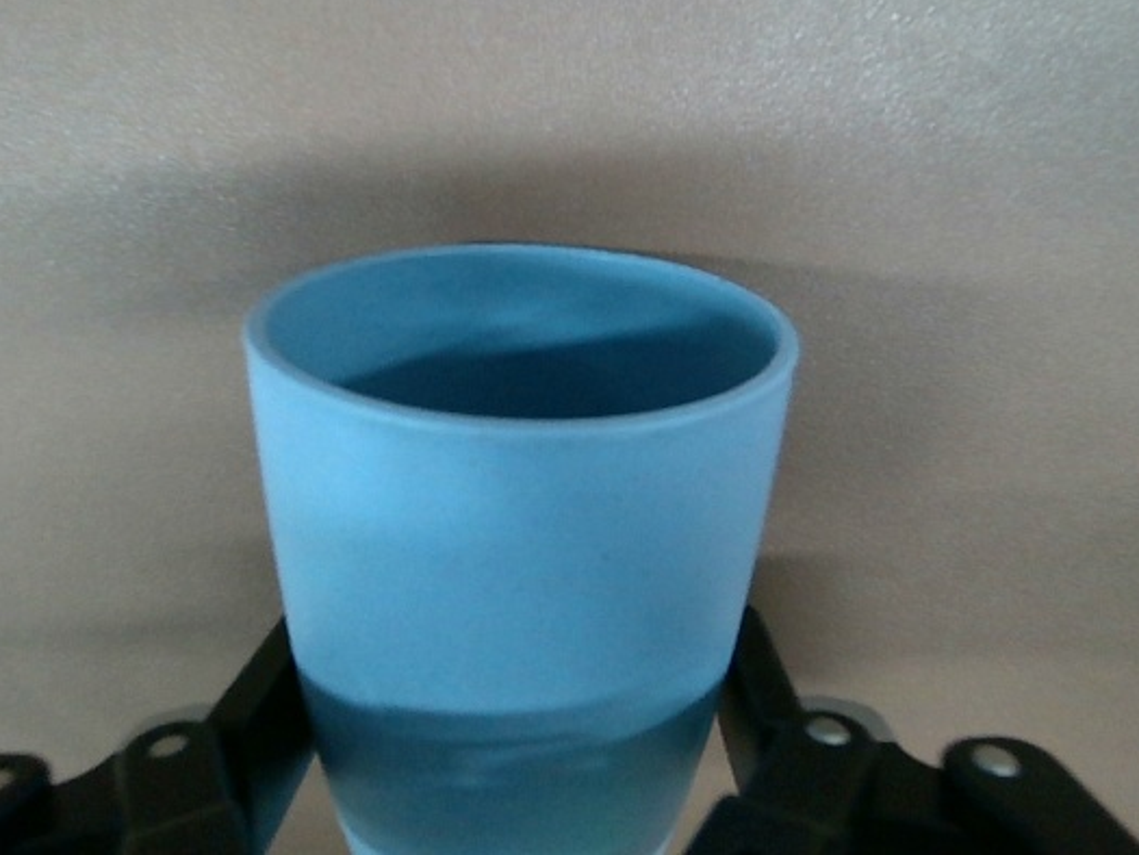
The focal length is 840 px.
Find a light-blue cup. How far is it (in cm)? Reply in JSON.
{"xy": [521, 437], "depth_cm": 9.8}
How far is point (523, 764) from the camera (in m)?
0.118
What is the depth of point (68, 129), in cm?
15.9
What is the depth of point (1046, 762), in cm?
10.0
